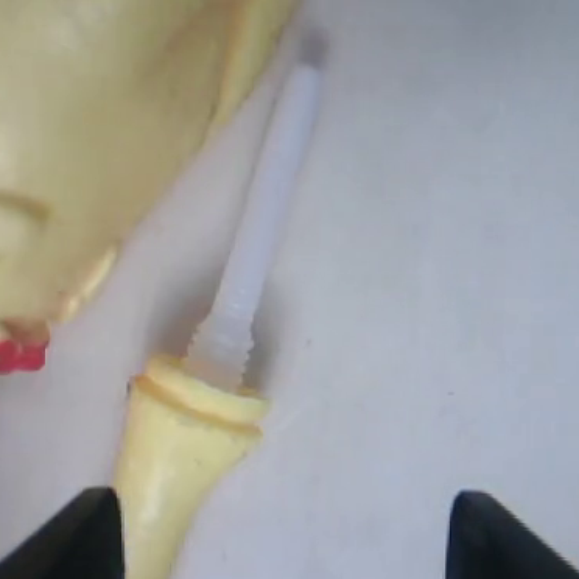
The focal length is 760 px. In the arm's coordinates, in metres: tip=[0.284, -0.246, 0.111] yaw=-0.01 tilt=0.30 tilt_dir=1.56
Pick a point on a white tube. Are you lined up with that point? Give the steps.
White tube: pixel (263, 229)
Spot straight below the gripper: (284, 416)
Gap right in the image ≈ -0.008 m
Gap up in the image ≈ 0.060 m
Image right, in the arm's axes = (cos(yaw), sin(yaw)) = (cos(-0.01), sin(-0.01)) = (1.000, -0.010)
Image up, in the arm's axes = (-sin(yaw), cos(yaw)) = (0.010, 1.000)
Move = gap right × image right + gap up × image up = -0.008 × (1.000, -0.010) + 0.060 × (0.010, 1.000) = (-0.007, 0.060) m
Goal = tip + move = (0.284, -0.246) + (-0.007, 0.060) = (0.277, -0.186) m
Distance to move = √((-0.007)² + 0.060²) = 0.060 m
Lined up (within 0.02 m)? 0.060 ≥ 0.02, so no
